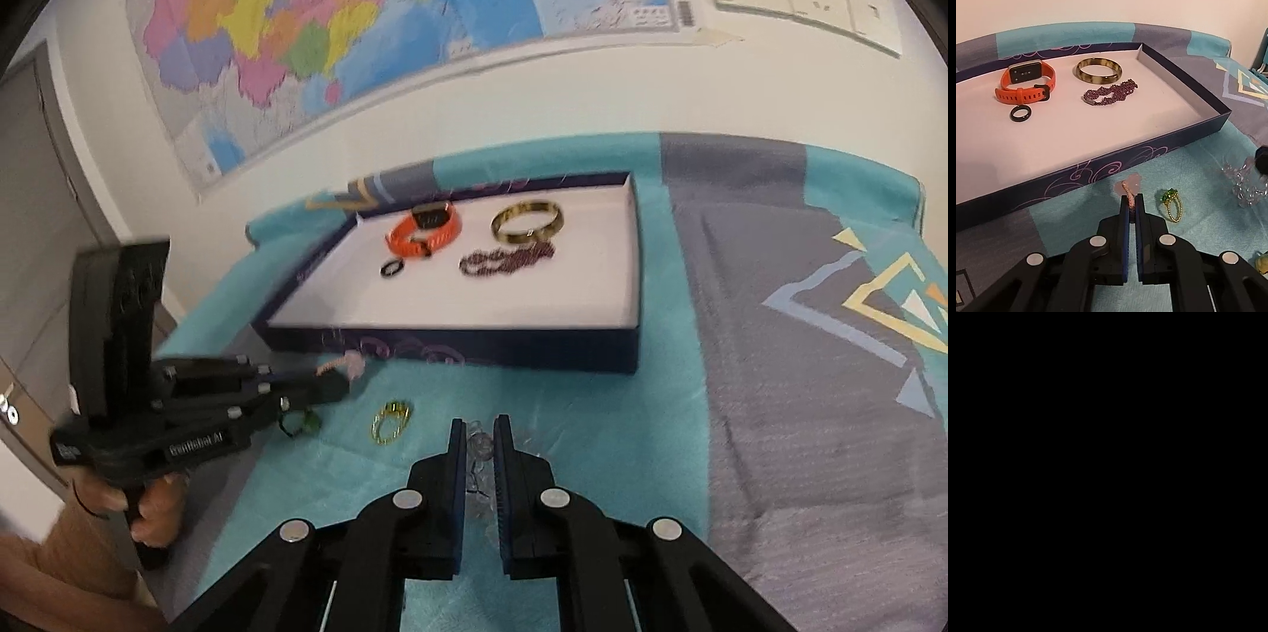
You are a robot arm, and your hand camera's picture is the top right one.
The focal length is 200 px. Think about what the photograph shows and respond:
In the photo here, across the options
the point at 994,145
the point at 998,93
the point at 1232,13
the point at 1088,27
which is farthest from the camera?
the point at 1232,13

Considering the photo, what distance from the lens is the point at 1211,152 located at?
0.193 m

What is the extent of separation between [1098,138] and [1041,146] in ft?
0.170

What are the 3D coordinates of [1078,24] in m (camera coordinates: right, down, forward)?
(-0.062, -0.221, 0.290)

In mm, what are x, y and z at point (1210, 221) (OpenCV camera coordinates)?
(78, 53, 143)

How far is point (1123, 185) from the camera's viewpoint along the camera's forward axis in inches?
5.31

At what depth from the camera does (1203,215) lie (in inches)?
5.75

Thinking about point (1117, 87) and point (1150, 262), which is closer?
point (1150, 262)

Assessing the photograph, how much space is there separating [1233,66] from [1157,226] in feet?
1.571

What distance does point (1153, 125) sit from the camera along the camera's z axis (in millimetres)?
205

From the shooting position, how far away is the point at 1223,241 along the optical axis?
0.132 metres

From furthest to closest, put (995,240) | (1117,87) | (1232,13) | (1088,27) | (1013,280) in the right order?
(1232,13), (1088,27), (1117,87), (995,240), (1013,280)

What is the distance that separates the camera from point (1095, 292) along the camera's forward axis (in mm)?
104

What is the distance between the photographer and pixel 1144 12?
1.089 feet

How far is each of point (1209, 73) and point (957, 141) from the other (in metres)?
0.400

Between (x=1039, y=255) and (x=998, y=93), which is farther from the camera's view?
(x=998, y=93)

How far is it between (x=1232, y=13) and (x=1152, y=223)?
653mm

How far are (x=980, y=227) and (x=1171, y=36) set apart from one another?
1.551 ft

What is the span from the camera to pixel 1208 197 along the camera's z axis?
157 mm

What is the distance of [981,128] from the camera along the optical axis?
0.169 meters

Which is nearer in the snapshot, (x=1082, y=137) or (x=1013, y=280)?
(x=1013, y=280)

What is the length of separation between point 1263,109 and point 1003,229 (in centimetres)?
40.4

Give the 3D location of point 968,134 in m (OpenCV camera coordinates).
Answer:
(-0.141, -0.019, 0.161)
